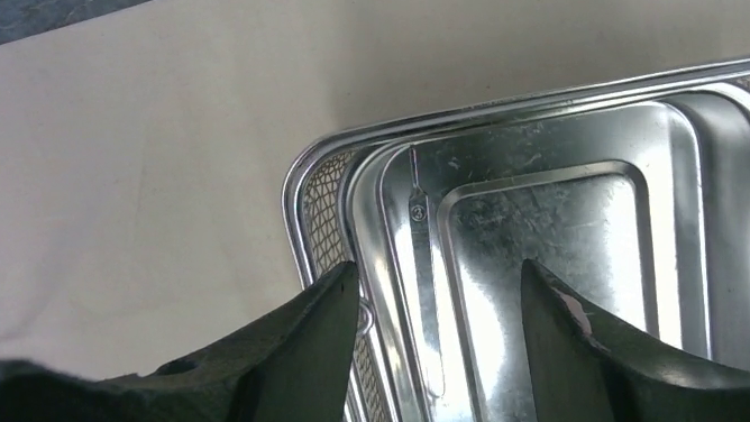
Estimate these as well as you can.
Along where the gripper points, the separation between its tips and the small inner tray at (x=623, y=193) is 6.8 cm.
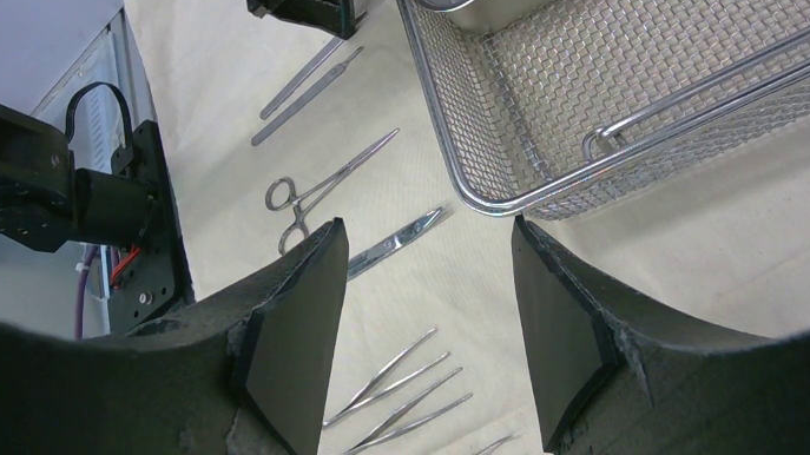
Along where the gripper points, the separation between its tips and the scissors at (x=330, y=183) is 14.3 cm.
